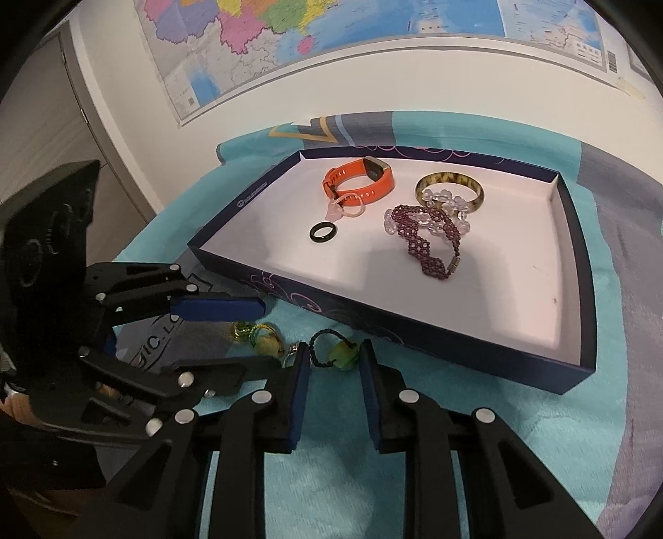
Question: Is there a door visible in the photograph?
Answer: Yes, on the left.

Question: Work out which of the dark blue tray at (289, 295) and the point at (492, 133) is closer to the camera. Reply in plain English.
Answer: The dark blue tray at (289, 295) is the nearer one.

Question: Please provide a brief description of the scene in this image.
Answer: Black gripper jaws are positioned over a teal and grey cloth, near a shallow box holding bracelets, rings and an orange wristband, with a colourful map on the wall behind.

Question: Please verify whether the lens is less than 50 mm from the point at (434, 349).
Answer: no

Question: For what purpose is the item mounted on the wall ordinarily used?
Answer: Showing geographic locations

Question: Please report the distance between the lens and the cloth at (483, 470). Answer in mm. Reply in plain English.
Answer: Somewhere near 45 mm.

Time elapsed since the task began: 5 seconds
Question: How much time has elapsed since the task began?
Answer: 5 seconds

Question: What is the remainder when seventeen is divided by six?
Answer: The remainder is five.

